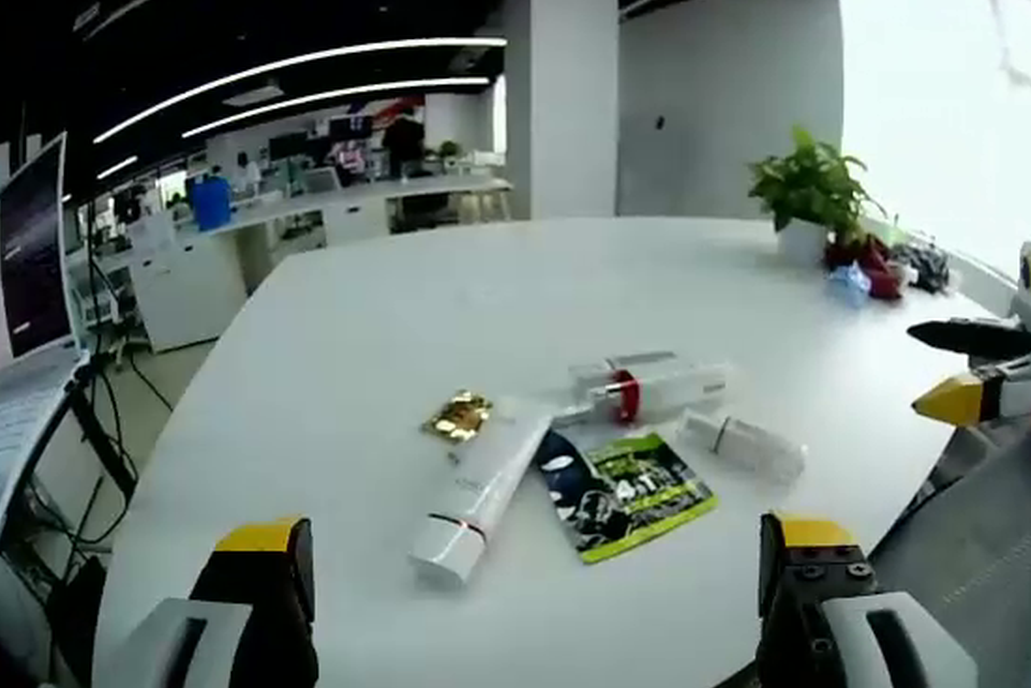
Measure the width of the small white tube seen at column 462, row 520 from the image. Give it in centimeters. about 4.2 centimeters
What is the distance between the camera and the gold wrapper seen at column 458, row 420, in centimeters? about 36.5 centimeters
